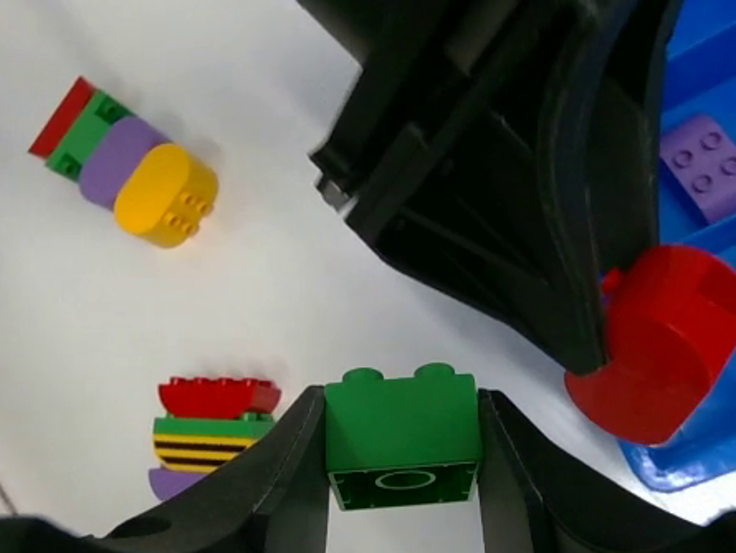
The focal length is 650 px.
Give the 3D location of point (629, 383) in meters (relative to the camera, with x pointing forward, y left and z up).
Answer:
(0.190, -0.079, -0.032)

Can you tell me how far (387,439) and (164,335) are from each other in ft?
1.063

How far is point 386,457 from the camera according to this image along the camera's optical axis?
0.416 feet

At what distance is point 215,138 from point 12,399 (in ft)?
0.735

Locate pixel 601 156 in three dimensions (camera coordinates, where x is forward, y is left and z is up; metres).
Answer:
(0.189, -0.069, 0.035)

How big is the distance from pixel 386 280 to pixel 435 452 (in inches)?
10.10

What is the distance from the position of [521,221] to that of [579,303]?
2.9cm

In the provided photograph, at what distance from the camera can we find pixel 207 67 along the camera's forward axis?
1.532 feet

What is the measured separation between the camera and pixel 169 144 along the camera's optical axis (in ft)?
1.380

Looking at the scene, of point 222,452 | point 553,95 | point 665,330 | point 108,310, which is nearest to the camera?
point 553,95

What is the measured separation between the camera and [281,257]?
1.342 ft

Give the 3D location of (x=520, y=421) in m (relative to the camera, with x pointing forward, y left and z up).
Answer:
(0.116, -0.028, -0.026)

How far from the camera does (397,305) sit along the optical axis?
375 mm

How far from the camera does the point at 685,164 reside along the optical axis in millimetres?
313

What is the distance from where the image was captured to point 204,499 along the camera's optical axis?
0.278 ft

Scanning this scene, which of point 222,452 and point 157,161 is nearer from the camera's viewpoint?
point 222,452

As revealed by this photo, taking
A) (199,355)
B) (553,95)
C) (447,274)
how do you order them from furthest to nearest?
1. (199,355)
2. (447,274)
3. (553,95)

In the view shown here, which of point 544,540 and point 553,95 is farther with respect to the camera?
point 553,95

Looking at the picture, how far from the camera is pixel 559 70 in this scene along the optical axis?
119 mm

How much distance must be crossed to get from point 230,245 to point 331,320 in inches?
3.46

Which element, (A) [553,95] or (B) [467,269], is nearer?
(A) [553,95]

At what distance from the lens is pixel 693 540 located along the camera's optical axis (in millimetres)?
38

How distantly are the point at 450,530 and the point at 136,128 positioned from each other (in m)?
0.314
